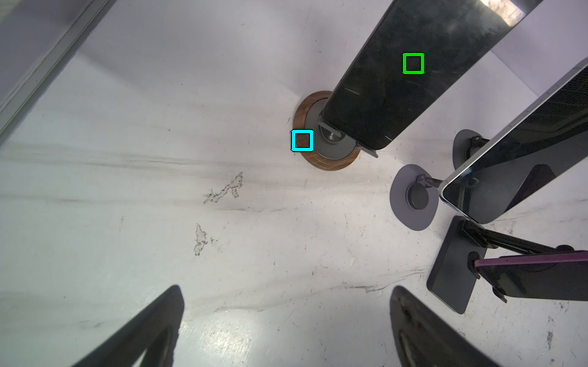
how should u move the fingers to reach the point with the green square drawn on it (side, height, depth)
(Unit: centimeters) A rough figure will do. right by 9 centimeters, up by 9 centimeters and forward by 11 centimeters
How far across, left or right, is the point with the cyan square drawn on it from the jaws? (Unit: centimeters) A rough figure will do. right by 2 centimeters
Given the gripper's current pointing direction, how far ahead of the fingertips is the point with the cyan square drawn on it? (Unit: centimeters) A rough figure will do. 17 centimeters
